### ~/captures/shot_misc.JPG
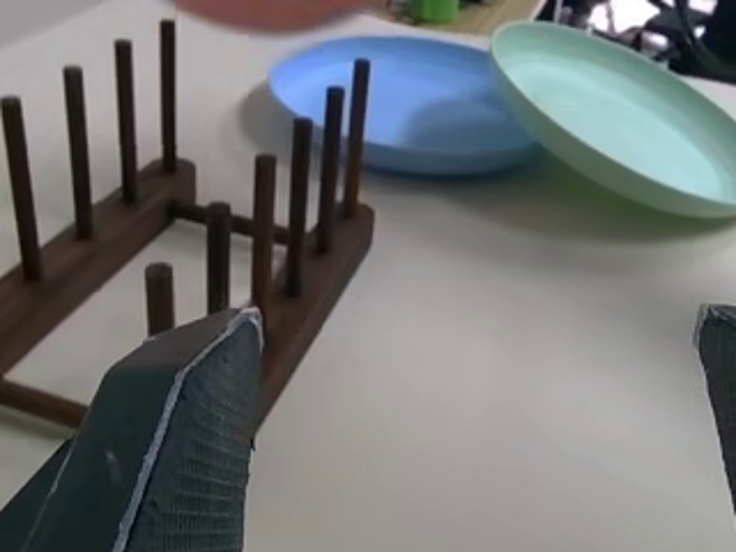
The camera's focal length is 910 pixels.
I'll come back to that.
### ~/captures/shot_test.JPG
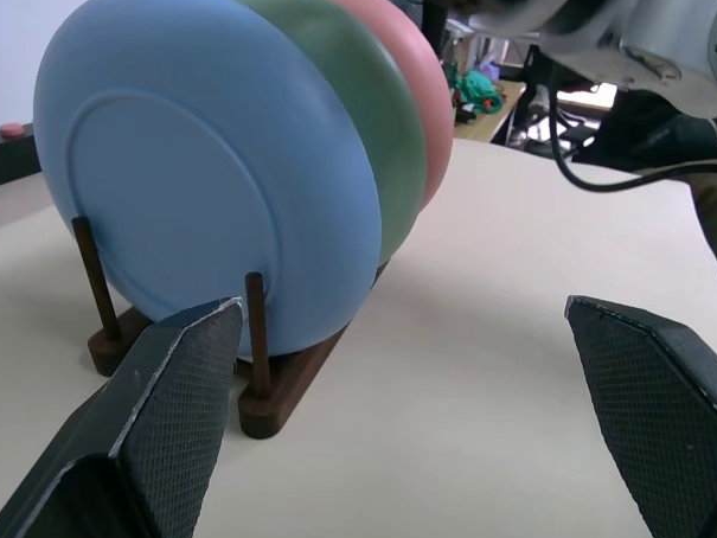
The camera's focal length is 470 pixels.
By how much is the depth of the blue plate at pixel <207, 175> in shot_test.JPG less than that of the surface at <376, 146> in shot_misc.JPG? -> 12.4 inches
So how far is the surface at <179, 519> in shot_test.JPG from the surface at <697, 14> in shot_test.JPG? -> 10.0 inches
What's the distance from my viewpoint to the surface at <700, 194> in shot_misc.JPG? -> 19.1 inches
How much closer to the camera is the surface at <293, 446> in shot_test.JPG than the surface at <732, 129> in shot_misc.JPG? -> 13.6 inches
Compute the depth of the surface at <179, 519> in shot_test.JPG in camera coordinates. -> 2.7 inches
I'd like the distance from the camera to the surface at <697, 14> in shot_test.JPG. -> 7.7 inches
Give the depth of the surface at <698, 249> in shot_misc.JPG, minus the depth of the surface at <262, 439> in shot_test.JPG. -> 9.5 inches
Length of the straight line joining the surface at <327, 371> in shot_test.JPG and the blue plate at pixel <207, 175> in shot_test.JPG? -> 5.8 inches
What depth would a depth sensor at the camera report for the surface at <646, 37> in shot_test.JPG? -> 7.8 inches
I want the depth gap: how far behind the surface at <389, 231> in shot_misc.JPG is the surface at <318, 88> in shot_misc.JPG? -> 5.1 inches
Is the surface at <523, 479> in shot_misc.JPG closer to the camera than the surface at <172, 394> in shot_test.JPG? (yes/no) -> No
